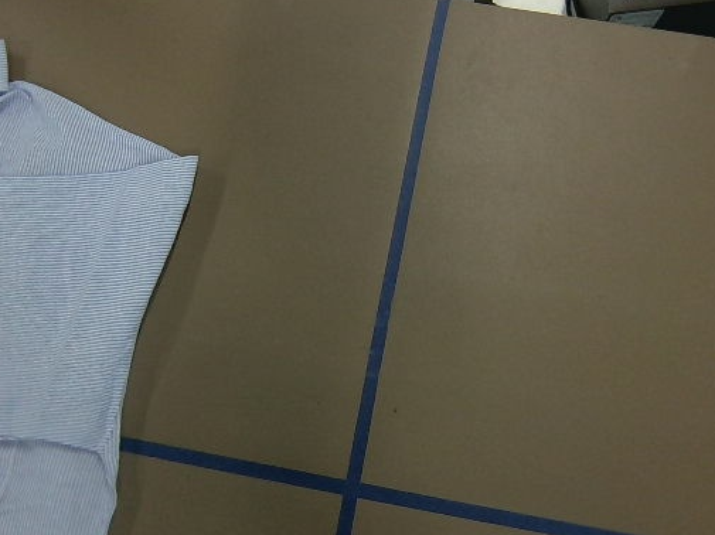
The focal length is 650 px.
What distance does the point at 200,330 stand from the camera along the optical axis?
485mm

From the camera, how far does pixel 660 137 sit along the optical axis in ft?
1.680

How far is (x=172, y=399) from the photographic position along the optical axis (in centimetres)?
47.3

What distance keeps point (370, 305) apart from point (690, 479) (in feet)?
0.821

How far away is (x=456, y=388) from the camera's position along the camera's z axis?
47.0 cm

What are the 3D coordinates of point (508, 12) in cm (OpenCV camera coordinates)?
(12.8, -21.6, 54.2)

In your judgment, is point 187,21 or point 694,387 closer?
point 694,387

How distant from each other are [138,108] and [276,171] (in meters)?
0.128

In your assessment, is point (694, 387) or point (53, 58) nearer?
point (694, 387)

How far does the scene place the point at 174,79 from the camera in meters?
0.534

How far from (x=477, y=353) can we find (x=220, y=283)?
197mm

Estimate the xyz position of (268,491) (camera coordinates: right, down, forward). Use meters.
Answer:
(-0.061, 0.154, 0.456)

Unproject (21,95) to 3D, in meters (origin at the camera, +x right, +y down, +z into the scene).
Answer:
(-0.274, -0.140, 0.530)

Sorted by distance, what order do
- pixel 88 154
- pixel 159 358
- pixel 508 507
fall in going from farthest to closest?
pixel 88 154 → pixel 159 358 → pixel 508 507

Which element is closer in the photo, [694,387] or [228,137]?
[694,387]

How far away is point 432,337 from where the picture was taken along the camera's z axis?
47.9cm

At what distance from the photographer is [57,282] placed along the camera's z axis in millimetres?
494

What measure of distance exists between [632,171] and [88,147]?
1.409 feet

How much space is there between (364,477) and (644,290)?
0.245m

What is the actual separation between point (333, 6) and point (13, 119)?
27.8 centimetres

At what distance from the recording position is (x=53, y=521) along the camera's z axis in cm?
45.2

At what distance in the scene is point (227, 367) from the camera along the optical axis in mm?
477

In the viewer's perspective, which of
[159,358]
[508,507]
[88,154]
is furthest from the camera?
[88,154]
